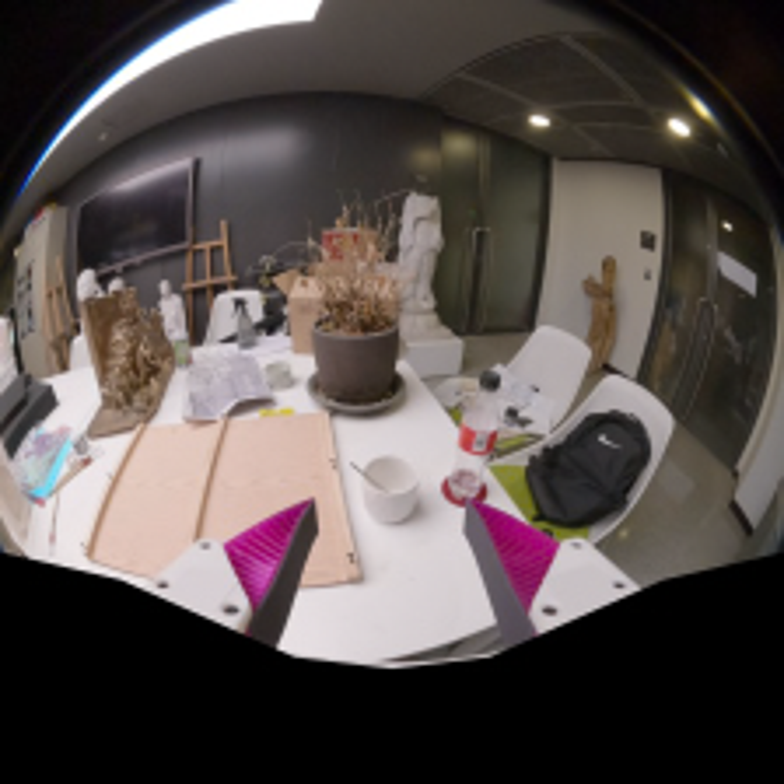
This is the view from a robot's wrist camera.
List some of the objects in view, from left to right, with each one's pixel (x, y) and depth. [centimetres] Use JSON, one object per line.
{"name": "white statue", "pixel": [173, 313], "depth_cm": 194.3}
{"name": "beige wooden board", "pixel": [180, 484], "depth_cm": 49.2}
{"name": "white chair", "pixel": [222, 323], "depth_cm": 178.8}
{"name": "wooden easel", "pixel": [229, 281], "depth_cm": 223.0}
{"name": "plastic bottle", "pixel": [246, 334], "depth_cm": 110.1}
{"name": "cardboard box", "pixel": [306, 299], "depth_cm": 97.4}
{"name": "potted dried plant", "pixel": [355, 337], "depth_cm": 67.3}
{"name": "white cup", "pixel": [393, 491], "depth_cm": 52.3}
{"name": "white statue", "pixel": [421, 236], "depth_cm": 222.8}
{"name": "plastic bottle", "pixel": [481, 425], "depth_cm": 43.9}
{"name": "white chair", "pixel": [554, 362], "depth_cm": 130.8}
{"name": "black backpack", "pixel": [586, 477], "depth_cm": 79.0}
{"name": "brown carved sculpture", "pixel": [603, 309], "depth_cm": 257.0}
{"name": "white chair", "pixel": [610, 393], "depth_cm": 91.7}

